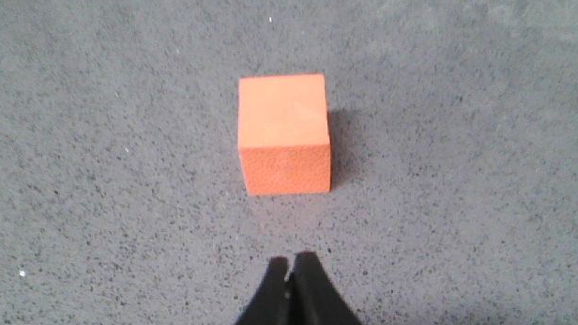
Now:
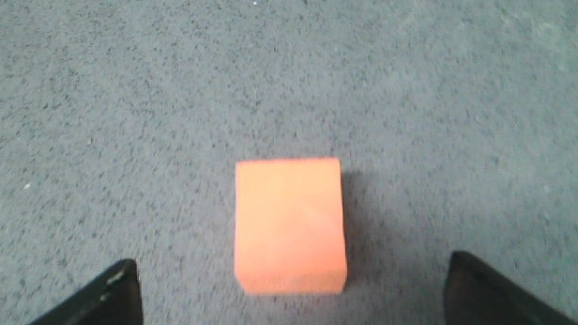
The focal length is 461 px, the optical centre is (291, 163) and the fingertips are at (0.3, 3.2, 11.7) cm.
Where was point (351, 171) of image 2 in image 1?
[337, 109]
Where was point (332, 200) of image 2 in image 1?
[318, 99]
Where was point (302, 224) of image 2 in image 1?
[293, 116]
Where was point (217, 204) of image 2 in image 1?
[223, 134]
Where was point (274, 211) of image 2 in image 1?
[270, 108]
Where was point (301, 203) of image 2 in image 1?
[293, 102]
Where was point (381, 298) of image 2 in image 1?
[364, 195]
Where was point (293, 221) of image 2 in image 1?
[286, 113]
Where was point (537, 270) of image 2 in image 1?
[498, 173]
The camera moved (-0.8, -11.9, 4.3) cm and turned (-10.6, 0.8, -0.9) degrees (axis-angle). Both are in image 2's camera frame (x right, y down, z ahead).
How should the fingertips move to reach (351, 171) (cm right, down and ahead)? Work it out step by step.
In image 1: (337, 109)
Lens distortion: small
Without the rotation = (337, 109) rotated by (10.6, -0.8, 0.9) degrees = (334, 20)
Parallax in y = 20 - 171 = -151 px
Pixels from centre = 20 - 163 = -143 px
Depth = (focal length · move down - pixels from centre · move ahead) / parallax = (461 · (-11.9) - (-143) · 4.3) / (-151) = (-5485.9 - (-614.9)) / (-151) = -4871 / (-151) = 32.3 cm
Right of the camera = (x - centre x) · depth / focal length = (351 - 291) · 32.3 / 461 = 4.2 cm
Down from the camera = (y - centre y) · depth / focal length = (171 - 163) · 32.3 / 461 = 0.6 cm
From the fingertips = (right, down, depth) - fingertips = (4.2, 0.6, 32.3) - (0.3, 3.2, 11.7) = (3.9, -2.6, 20.6) cm
Would the fingertips close on that exact spot? no
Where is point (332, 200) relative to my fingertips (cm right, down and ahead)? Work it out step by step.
In image 1: (318, 99)
Lens distortion: small
Without the rotation = (318, 99) rotated by (10.6, -0.8, 0.9) degrees = (314, 9)
Parallax in y = 9 - 200 = -191 px
Pixels from centre = 9 - 163 = -154 px
Depth = (focal length · move down - pixels from centre · move ahead) / parallax = (461 · (-11.9) - (-154) · 4.3) / (-191) = (-5485.9 - (-662.2)) / (-191) = -4823.7 / (-191) = 25.3 cm
Right of the camera = (x - centre x) · depth / focal length = (332 - 291) · 25.3 / 461 = 2.3 cm
Down from the camera = (y - centre y) · depth / focal length = (200 - 163) · 25.3 / 461 = 2.0 cm
From the fingertips = (right, down, depth) - fingertips = (2.3, 2.0, 25.3) - (0.3, 3.2, 11.7) = (2.0, -1.2, 13.6) cm
Would the fingertips close on that exact spot? no
